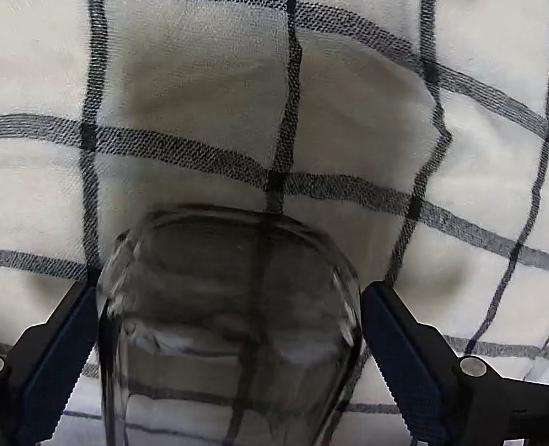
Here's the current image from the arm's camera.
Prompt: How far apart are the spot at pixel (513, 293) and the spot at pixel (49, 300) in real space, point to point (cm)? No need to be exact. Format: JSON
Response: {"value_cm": 19}

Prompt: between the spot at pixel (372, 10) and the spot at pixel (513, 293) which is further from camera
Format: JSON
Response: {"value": "spot at pixel (513, 293)"}

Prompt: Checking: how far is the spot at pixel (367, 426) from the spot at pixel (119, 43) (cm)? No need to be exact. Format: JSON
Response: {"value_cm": 20}

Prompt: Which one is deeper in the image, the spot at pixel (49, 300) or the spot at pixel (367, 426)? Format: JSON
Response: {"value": "spot at pixel (367, 426)"}

